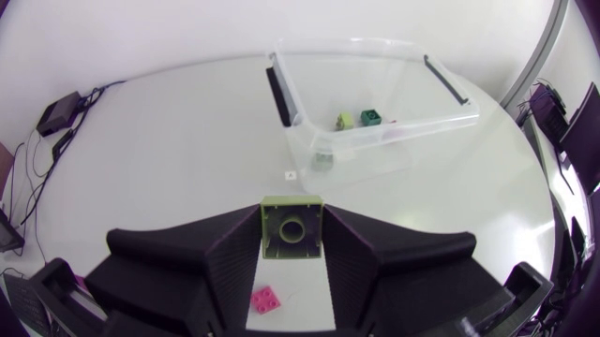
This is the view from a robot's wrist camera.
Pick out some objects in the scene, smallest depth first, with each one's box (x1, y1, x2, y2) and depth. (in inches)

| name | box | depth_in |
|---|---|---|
| pink toy block | [251, 286, 280, 315] | 8.7 |
| clear plastic container | [270, 38, 479, 193] | 15.3 |

